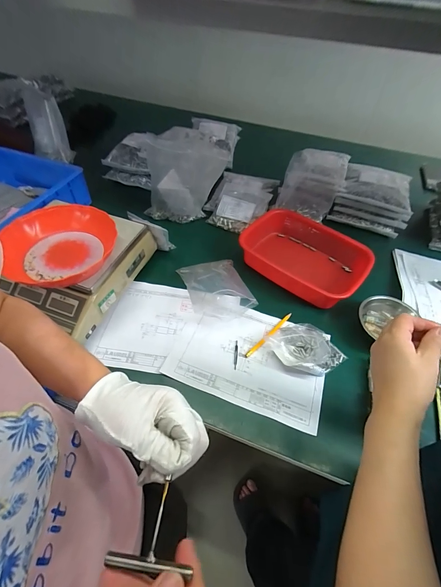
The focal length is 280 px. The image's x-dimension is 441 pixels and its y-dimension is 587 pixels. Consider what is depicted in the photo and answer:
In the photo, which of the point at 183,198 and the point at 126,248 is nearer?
the point at 126,248

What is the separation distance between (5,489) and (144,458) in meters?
0.086

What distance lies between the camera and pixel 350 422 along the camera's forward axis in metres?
0.489

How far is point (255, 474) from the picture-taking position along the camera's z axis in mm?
1042

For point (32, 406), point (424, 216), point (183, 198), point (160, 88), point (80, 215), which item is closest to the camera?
point (32, 406)

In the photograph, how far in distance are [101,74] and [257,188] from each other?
3.059 ft

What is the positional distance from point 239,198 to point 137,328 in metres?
0.465

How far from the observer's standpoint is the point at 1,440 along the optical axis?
0.564ft

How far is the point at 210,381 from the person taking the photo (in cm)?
52.2

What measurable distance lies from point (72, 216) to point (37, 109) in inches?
19.72

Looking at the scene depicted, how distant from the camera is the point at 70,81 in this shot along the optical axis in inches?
49.57

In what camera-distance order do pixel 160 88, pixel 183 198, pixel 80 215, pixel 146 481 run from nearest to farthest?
pixel 146 481 → pixel 80 215 → pixel 183 198 → pixel 160 88

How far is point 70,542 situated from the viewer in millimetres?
231

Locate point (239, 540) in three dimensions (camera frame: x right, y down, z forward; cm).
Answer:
(6.1, 78.8, 91.1)

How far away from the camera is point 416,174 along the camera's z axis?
0.997 metres

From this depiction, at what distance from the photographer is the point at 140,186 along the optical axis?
0.857 m

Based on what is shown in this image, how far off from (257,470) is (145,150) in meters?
1.145

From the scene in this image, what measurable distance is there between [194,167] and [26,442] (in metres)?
0.626

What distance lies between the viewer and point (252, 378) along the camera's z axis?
53.8 cm

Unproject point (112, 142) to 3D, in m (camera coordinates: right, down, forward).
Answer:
(-0.398, -0.555, 1.012)

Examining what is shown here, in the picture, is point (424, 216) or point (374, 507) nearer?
point (374, 507)

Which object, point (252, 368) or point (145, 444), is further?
point (252, 368)

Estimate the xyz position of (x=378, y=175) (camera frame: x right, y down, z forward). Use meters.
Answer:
(0.423, -0.319, 0.753)
